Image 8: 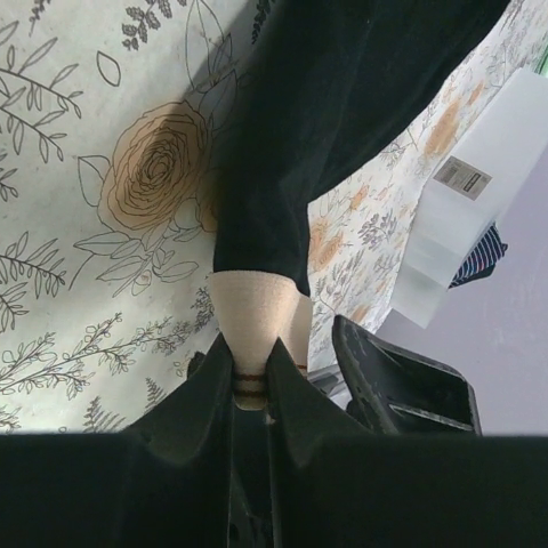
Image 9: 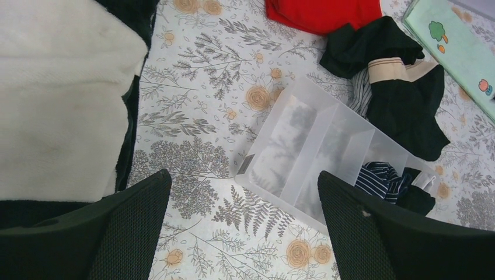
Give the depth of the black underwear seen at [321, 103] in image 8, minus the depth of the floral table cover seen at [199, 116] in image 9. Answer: -21.1 cm.
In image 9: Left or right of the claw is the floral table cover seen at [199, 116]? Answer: Left.
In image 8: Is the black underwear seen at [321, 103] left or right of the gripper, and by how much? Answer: Right: 2.0 cm.
